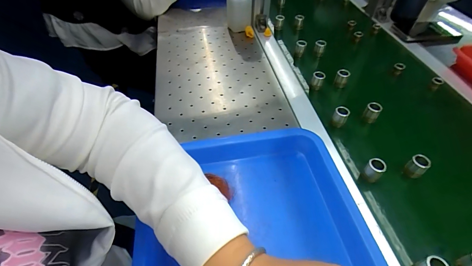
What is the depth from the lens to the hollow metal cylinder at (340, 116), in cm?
43.5
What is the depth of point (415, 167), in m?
0.361
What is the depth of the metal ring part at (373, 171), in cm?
36.6
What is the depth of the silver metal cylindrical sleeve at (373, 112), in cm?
44.4
